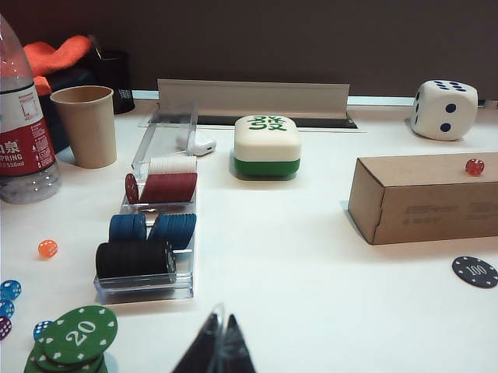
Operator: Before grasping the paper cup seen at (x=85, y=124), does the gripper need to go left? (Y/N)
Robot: Y
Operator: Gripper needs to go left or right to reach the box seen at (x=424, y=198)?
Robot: right
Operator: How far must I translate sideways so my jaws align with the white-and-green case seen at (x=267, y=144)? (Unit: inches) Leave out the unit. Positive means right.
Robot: 0.8
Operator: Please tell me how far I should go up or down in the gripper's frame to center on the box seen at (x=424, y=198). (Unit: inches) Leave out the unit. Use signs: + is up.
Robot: -3.6
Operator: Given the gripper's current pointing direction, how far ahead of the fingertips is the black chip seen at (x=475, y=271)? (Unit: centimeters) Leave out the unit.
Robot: 18.3
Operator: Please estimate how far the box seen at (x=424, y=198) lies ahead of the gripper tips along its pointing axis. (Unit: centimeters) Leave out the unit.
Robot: 22.5
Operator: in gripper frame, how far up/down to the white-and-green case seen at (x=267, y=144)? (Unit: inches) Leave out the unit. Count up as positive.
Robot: -3.4
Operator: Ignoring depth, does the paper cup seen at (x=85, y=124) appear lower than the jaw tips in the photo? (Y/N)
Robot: N
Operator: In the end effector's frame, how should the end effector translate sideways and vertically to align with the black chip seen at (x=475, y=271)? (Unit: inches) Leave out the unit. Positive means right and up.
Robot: [8.2, -5.7]
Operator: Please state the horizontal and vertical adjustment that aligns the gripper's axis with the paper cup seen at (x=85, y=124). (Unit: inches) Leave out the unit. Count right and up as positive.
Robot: [-8.1, -2.6]
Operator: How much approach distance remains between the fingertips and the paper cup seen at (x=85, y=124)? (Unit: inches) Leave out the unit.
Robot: 14.0
